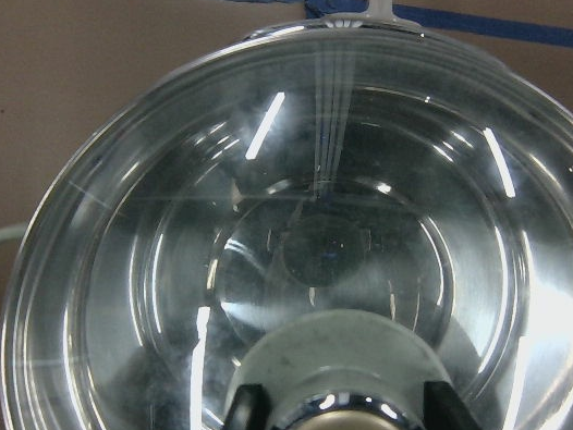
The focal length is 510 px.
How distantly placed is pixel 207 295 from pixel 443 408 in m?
0.157

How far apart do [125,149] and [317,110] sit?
0.255 ft

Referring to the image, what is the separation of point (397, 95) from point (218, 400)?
161mm

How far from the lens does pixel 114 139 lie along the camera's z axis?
0.185 meters

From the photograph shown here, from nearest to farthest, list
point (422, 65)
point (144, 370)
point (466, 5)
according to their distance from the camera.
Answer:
point (422, 65) < point (144, 370) < point (466, 5)

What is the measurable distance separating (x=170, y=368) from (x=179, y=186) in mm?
87

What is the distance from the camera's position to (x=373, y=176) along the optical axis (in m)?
0.256

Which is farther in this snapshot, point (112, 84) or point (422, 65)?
point (112, 84)

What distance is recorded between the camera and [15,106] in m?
0.316

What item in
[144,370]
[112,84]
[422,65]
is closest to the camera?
[422,65]

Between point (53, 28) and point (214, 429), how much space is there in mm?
245

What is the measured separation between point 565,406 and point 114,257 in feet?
0.660

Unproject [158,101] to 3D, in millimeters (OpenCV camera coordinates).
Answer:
(-45, -40, 182)

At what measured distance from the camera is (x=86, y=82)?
30.9 centimetres

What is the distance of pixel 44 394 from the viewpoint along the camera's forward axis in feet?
0.647

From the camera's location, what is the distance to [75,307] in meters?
0.205

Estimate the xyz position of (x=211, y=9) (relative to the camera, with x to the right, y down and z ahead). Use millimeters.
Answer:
(-43, -119, 296)

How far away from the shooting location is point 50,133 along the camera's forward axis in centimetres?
31.7

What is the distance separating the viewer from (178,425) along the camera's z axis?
0.228 metres

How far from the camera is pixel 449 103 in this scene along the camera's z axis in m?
0.195

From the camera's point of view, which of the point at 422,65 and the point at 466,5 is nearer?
the point at 422,65

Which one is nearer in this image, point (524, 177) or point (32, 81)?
point (524, 177)

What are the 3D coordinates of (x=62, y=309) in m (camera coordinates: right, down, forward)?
(-0.088, 0.037, 0.201)
